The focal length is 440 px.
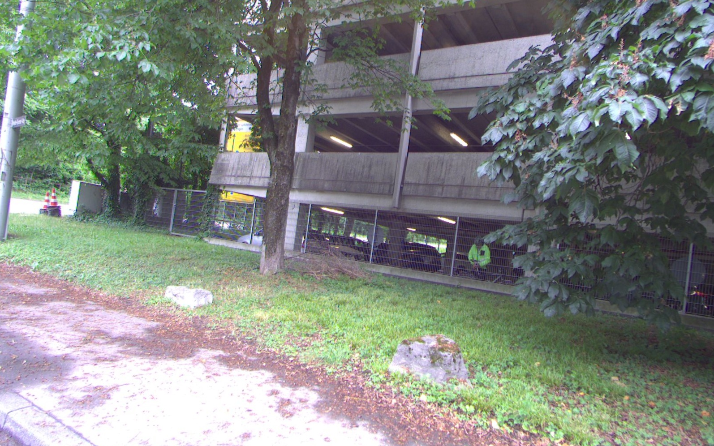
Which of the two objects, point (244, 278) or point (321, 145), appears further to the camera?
point (321, 145)

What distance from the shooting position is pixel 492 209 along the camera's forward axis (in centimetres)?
1127

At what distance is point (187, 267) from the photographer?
953 centimetres

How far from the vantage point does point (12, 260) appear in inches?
338

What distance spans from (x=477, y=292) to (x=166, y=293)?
6954 mm

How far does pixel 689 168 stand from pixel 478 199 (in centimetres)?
794

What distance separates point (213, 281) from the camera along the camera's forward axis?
804cm

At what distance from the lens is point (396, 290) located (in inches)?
331

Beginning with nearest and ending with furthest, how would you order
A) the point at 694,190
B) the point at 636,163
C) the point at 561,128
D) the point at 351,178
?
the point at 636,163, the point at 561,128, the point at 694,190, the point at 351,178

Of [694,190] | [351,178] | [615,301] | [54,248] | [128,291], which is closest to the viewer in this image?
[694,190]

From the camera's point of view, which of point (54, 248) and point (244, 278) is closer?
point (244, 278)

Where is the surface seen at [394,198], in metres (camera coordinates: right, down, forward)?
(1.07, -0.66, 12.48)

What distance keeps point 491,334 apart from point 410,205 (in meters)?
6.97

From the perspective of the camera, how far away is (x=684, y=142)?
3836mm

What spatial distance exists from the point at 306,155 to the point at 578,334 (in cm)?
1037

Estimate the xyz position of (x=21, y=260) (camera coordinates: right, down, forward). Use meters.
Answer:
(-6.48, 0.71, 8.64)

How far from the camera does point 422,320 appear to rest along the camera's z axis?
617cm

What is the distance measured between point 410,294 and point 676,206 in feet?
16.1

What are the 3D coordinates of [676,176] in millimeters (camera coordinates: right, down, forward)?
(2568, -360, 3518)

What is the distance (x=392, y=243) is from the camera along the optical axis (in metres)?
21.2

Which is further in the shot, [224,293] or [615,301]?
[224,293]

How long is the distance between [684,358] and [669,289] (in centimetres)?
217

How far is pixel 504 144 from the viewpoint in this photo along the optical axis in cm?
436
